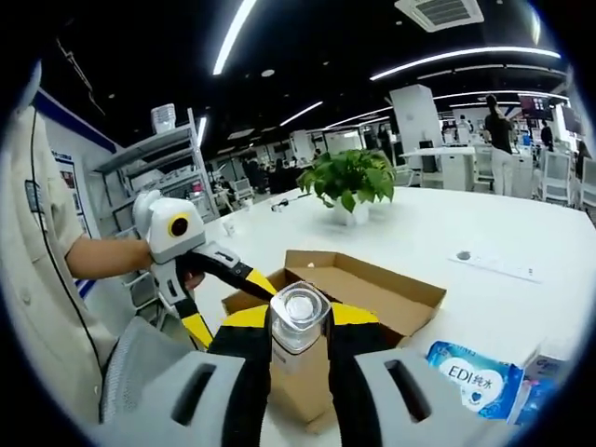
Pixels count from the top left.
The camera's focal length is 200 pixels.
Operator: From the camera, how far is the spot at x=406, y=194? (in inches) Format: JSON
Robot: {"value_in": 36.3}
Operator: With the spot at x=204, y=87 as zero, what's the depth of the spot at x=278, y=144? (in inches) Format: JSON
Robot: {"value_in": 136.3}
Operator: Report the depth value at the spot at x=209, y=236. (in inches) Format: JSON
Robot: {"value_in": 46.1}
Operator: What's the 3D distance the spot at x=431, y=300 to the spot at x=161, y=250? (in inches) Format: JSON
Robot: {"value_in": 16.7}
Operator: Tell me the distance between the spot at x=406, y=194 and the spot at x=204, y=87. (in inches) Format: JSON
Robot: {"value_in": 132.9}
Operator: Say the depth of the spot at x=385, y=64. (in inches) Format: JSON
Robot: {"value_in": 109.7}
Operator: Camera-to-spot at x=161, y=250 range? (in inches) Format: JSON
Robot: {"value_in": 7.2}
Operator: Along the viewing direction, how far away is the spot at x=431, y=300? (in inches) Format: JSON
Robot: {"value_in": 10.8}
